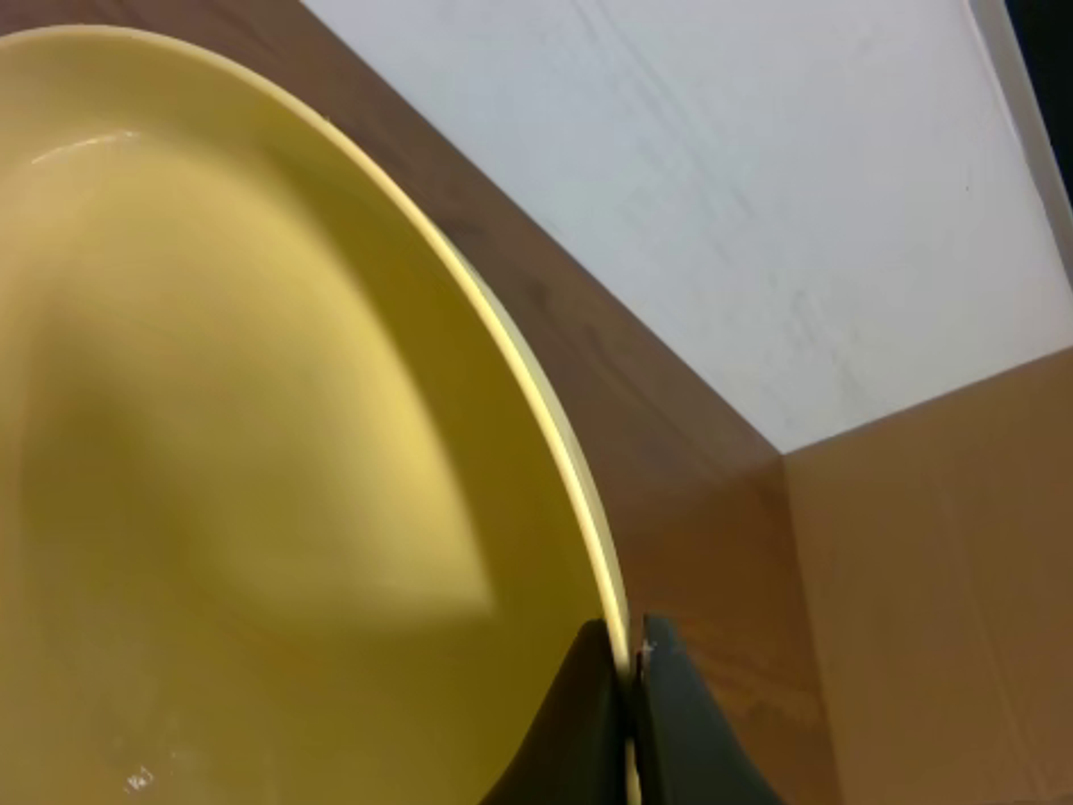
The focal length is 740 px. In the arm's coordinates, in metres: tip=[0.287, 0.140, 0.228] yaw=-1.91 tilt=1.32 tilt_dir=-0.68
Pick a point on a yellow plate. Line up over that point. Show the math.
Yellow plate: pixel (253, 569)
Where the gripper would land: (251, 777)
Offset right in the picture ≈ -0.019 m
Offset up in the picture ≈ 0.028 m
Picture right, in the arm's axes = (cos(yaw), sin(yaw)) = (cos(-1.91), sin(-1.91)) = (-0.333, -0.943)
Picture up, in the arm's axes = (-sin(yaw), cos(yaw)) = (0.943, -0.333)
Move = offset right * picture right + offset up * picture up = -0.019 * (-0.333, -0.943) + 0.028 * (0.943, -0.333) = (0.033, 0.009) m
Target = tip + move = (0.287, 0.140) + (0.033, 0.009) = (0.320, 0.149) m
Distance to move = sqrt(0.033^2 + 0.009^2) = 0.034 m
Lined up to begin with (within 0.02 m)? 0.034 >= 0.02, so no
